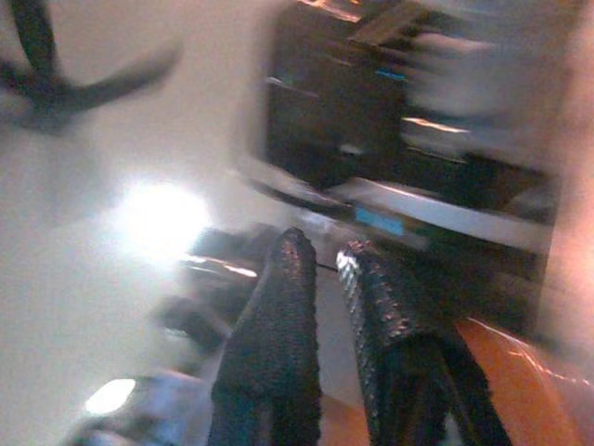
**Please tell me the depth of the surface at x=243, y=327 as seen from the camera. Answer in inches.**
2.6 inches

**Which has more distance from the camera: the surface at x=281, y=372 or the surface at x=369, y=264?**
the surface at x=369, y=264

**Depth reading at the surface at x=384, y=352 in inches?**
2.5 inches

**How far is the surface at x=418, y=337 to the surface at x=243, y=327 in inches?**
1.2 inches

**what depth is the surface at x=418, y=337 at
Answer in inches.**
2.5 inches

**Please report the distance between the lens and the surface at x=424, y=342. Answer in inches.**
2.5 inches

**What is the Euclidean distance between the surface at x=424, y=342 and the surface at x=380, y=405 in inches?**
0.5 inches

